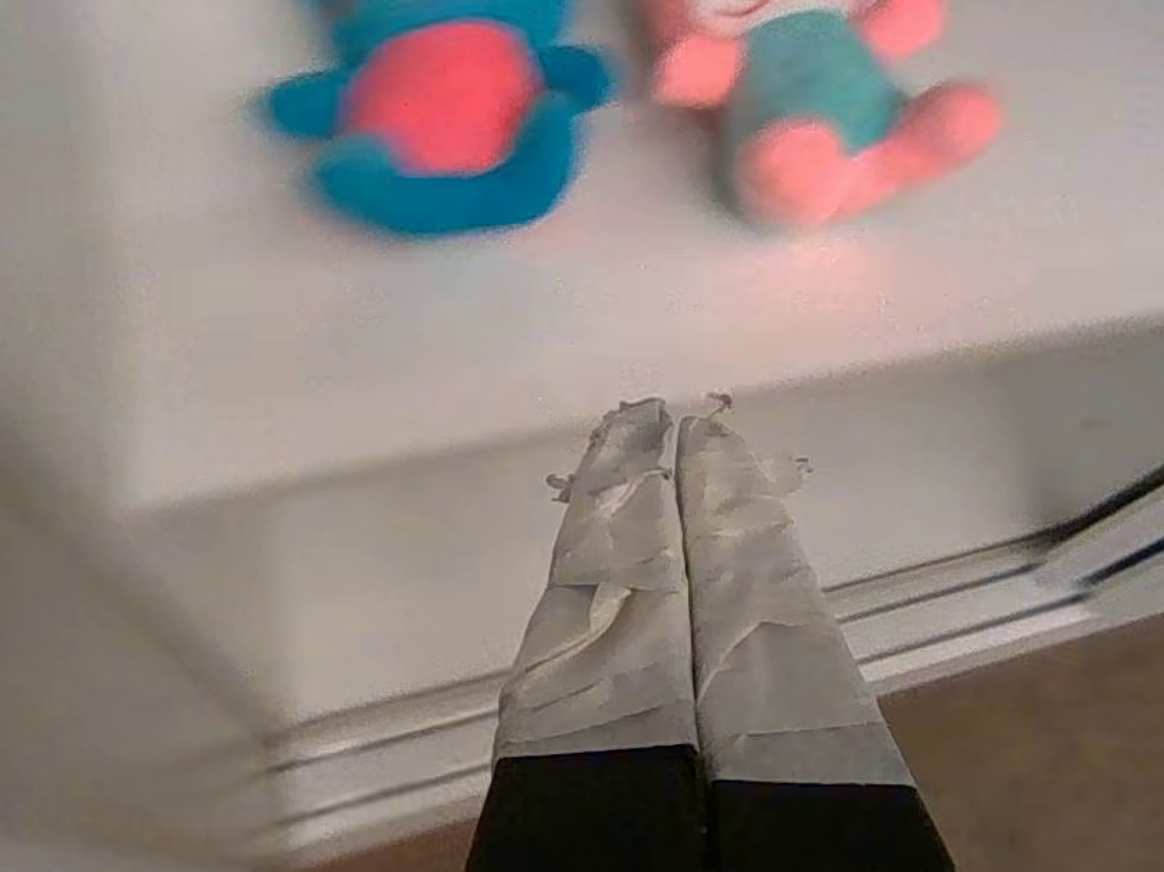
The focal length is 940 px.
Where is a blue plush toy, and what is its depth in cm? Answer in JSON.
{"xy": [454, 94], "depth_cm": 44.4}
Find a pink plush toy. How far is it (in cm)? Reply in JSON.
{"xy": [775, 32], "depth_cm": 45.1}
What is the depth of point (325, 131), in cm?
46.1
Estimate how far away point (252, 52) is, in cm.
47.8
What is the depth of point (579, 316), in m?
0.430
